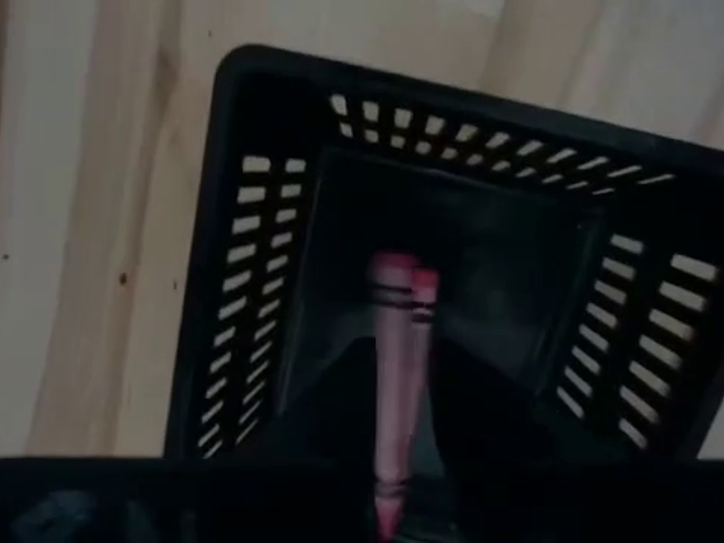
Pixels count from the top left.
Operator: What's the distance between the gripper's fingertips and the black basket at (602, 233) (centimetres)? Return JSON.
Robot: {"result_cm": 7.1}
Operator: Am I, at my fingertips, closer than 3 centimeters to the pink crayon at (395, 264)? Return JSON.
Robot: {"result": false}
